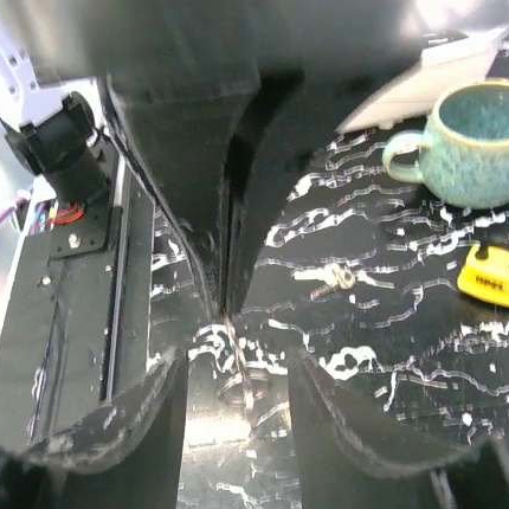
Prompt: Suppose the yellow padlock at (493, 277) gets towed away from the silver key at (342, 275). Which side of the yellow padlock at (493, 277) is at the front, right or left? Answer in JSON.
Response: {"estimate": "right"}

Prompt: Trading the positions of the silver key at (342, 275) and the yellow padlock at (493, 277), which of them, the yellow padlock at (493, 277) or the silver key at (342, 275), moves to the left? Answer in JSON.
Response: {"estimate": "the yellow padlock"}

